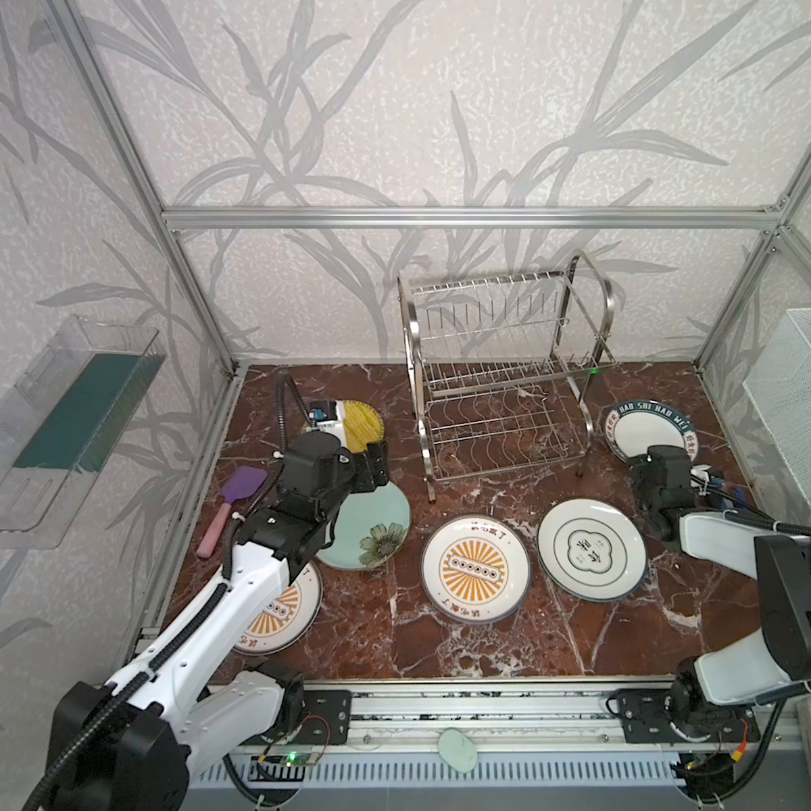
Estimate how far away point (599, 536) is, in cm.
94.3
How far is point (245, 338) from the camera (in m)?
1.221
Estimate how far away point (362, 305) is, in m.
1.159
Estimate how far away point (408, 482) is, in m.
1.032
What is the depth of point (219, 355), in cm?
124.0
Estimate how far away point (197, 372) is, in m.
1.152
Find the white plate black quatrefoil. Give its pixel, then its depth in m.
(593, 550), 0.928 m
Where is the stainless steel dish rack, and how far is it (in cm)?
(499, 381), 76.2 cm
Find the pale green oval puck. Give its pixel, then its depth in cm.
(453, 744), 71.4 cm
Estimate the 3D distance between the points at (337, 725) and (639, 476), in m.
0.628
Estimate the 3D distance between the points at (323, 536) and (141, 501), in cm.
53.4
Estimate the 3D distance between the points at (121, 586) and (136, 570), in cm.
4.1
